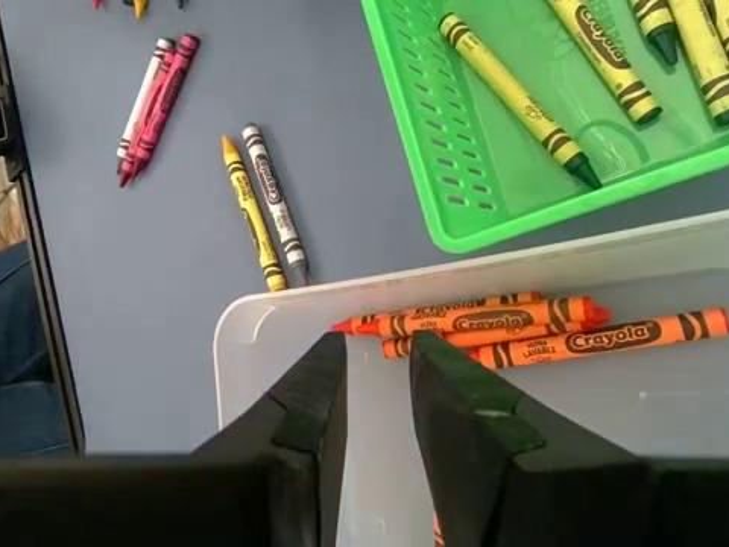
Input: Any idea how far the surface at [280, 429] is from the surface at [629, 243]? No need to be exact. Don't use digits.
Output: Fourteen centimetres.
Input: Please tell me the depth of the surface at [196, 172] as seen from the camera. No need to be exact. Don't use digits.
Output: Twenty-eight centimetres.
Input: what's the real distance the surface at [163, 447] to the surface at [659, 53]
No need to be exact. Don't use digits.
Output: Thirty-one centimetres.
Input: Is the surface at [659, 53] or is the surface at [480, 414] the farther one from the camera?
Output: The surface at [659, 53].
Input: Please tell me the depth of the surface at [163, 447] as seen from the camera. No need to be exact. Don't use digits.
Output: Twenty-nine centimetres.
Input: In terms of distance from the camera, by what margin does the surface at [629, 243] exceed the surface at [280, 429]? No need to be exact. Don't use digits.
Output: Ten centimetres.
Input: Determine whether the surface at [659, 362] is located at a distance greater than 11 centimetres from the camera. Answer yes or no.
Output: Yes.
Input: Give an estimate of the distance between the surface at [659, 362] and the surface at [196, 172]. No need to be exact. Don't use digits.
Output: Twenty-four centimetres.
